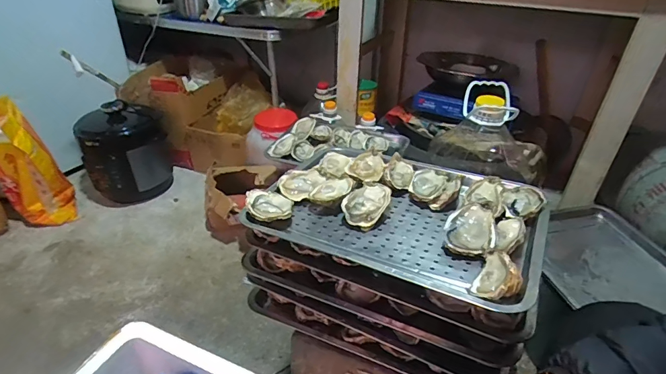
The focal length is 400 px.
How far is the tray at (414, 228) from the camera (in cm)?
57.6
